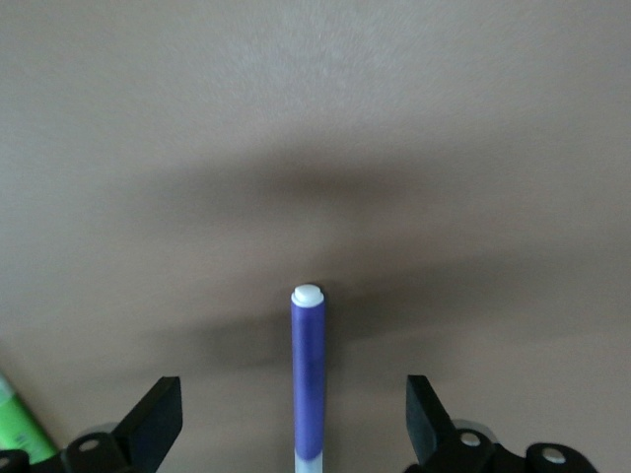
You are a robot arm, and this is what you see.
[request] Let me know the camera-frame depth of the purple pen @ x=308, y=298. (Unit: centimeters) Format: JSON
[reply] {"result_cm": 16.7}
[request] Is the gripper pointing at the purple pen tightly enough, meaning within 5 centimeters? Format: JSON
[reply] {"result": true}
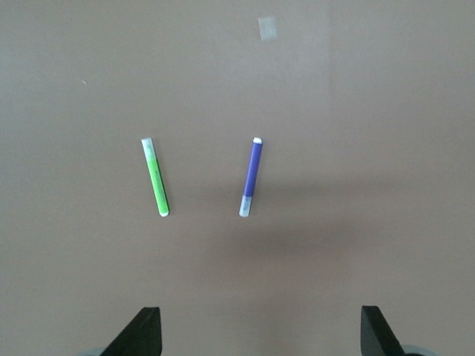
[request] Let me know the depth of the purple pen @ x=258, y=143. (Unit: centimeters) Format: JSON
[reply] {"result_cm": 53.0}
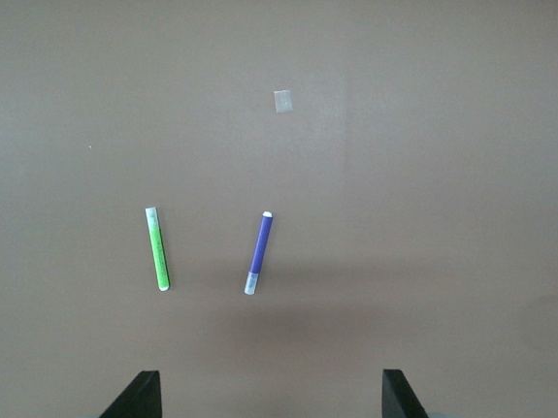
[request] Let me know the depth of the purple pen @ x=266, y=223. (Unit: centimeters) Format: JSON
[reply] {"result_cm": 56.2}
